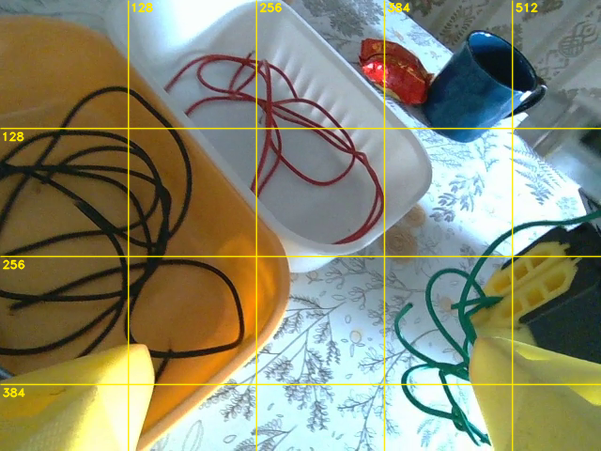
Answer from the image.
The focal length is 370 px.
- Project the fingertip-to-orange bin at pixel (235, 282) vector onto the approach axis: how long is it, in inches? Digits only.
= 5.2
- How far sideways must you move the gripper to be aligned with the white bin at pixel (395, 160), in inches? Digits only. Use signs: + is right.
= 2.9
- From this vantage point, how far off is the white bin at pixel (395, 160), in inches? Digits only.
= 12.2
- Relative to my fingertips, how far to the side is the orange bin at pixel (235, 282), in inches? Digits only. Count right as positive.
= -1.9
